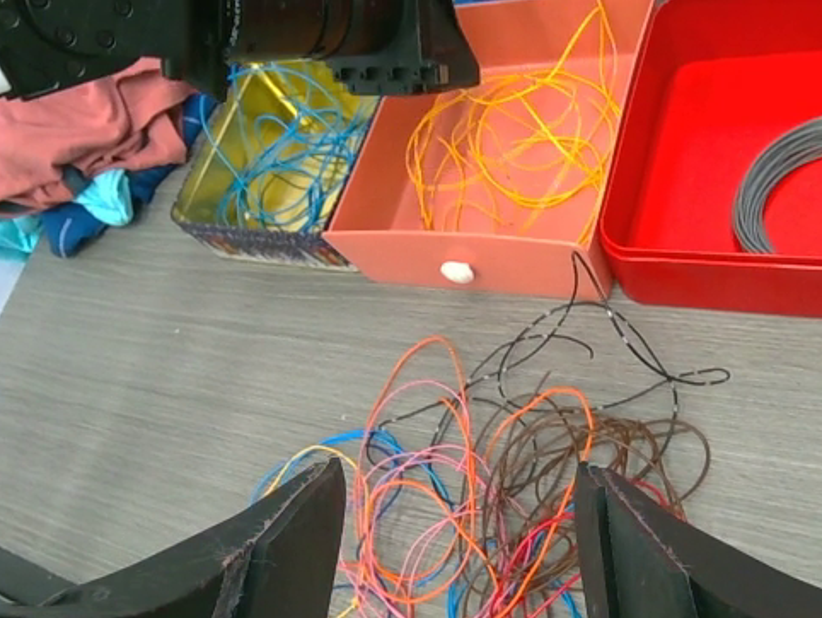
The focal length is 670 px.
Identify whether the red tray located at (x=735, y=69) is left or right of the gripper in the image. Format: JSON
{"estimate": "right"}
Distance the end effector must still advance to draw level with the red tray located at (x=735, y=69) (millimeters)? Roughly is fine. Format: JSON
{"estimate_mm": 364}
